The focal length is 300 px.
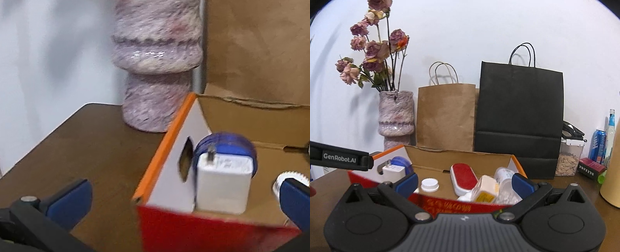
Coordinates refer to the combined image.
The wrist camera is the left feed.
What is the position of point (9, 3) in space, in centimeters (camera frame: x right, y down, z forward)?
(-32.2, -25.5, 54.1)

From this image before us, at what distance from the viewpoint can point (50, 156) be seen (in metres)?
0.379

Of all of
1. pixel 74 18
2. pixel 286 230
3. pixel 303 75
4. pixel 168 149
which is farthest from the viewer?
pixel 74 18

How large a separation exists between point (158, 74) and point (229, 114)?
108 mm

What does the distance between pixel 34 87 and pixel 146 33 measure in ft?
1.189

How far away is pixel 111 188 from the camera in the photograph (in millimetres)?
319

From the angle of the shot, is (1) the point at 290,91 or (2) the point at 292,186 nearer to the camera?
(2) the point at 292,186

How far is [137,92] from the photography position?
41.9cm

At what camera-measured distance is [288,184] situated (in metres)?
0.122

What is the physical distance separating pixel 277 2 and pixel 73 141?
35.0 cm

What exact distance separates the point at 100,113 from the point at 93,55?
12.0 cm

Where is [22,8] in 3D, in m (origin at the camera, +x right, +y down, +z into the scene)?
(-0.283, -0.238, 0.538)

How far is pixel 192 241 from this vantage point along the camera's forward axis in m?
0.192

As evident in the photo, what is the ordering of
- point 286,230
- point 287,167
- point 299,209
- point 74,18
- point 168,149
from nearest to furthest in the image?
point 299,209 < point 286,230 < point 168,149 < point 287,167 < point 74,18

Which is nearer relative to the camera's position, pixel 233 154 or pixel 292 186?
pixel 292 186

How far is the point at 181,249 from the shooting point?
20.0cm

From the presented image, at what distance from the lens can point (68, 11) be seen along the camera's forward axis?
0.513 meters

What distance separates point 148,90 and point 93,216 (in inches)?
7.79

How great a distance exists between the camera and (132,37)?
0.365m

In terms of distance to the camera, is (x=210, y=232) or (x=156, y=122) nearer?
(x=210, y=232)

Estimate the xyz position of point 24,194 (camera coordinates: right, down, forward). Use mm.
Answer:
(-148, 78, 304)

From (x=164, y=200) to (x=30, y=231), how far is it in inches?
6.23

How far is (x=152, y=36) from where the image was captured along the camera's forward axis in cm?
35.7
